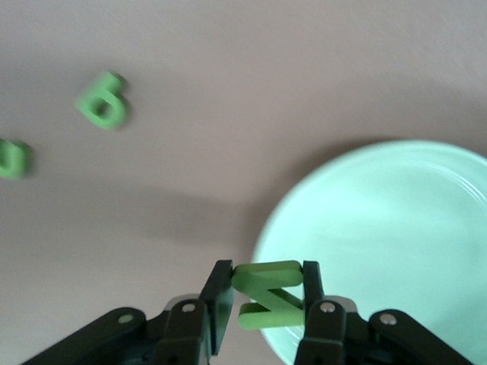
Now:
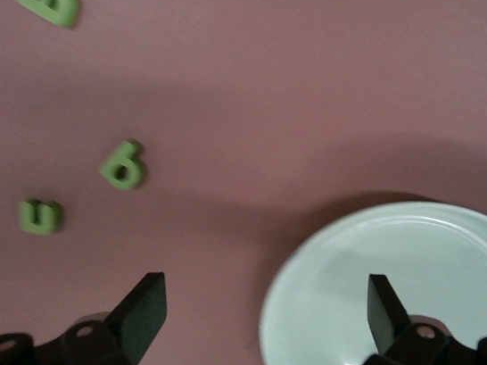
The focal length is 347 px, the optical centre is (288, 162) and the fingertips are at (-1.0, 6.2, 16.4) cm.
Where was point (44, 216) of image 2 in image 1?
[11, 158]
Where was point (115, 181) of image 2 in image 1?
[94, 118]
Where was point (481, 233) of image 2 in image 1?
[474, 179]
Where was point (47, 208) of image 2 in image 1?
[16, 149]
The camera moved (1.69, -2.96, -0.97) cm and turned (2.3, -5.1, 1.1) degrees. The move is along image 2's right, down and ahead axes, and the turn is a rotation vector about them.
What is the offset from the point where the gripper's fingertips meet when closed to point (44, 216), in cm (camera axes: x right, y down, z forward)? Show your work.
In image 1: (11, 158)
Lens distortion: small
Corrected for the turn = (11, 158) rotated by (-2.3, 5.1, -1.1) degrees = (58, 176)
Disparity in y = 176 - 216 = -40 px
Pixels from centre = 176 - 162 = 14 px
Depth = (focal length * move down - pixels from centre * move ahead) / disparity = (347 * (-2.96) - 14 * (-0.97)) / (-40) = (-1027.12 - (-13.58)) / (-40) = -1013.54 / (-40) = 25.3 cm
Right of the camera ~ -18.1 cm
Down from the camera ~ 4.0 cm
From the fingertips = (right, down, depth) - fingertips = (-18.1, 4.0, 25.3) - (-1.0, 6.2, 16.4) = (-17.1, -2.2, 8.9) cm
Between the fingers? no
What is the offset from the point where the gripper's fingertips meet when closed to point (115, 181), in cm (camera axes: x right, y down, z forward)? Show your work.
In image 1: (94, 118)
Lens distortion: small
Corrected for the turn = (94, 118) rotated by (-2.3, 5.1, -1.1) degrees = (133, 137)
Disparity in y = 137 - 181 = -44 px
Pixels from centre = 137 - 162 = -25 px
Depth = (focal length * move down - pixels from centre * move ahead) / disparity = (347 * (-2.96) - (-25) * (-0.97)) / (-44) = (-1027.12 - 24.25) / (-44) = -1051.37 / (-44) = 23.9 cm
Right of the camera = (x - centre x) * depth / focal length = (115 - 288) * 23.9 / 347 = -11.9 cm
Down from the camera = (y - centre y) * depth / focal length = (181 - 162) * 23.9 / 347 = 1.3 cm
From the fingertips = (right, down, depth) - fingertips = (-11.9, 1.3, 23.9) - (-1.0, 6.2, 16.4) = (-10.9, -4.9, 7.5) cm
Between the fingers? no
